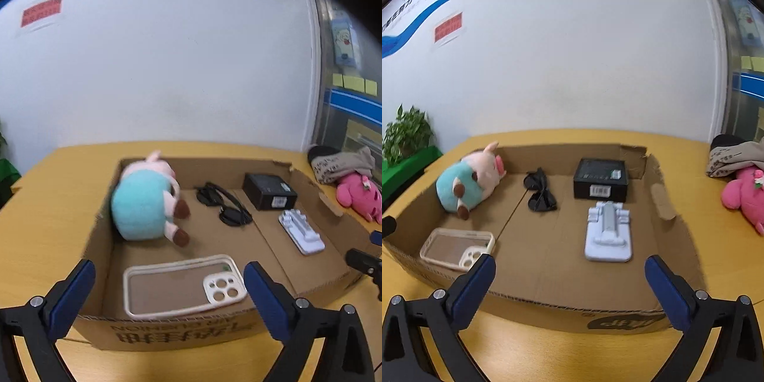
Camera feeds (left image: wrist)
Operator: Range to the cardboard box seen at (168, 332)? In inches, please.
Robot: 4.7in
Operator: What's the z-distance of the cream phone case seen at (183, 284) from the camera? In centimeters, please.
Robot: 21.1cm
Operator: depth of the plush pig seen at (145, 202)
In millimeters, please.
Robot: 218mm
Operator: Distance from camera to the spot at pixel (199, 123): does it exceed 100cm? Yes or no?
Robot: no
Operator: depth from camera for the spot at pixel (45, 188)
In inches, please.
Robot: 15.6in
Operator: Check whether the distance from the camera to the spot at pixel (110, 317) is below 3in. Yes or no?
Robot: no
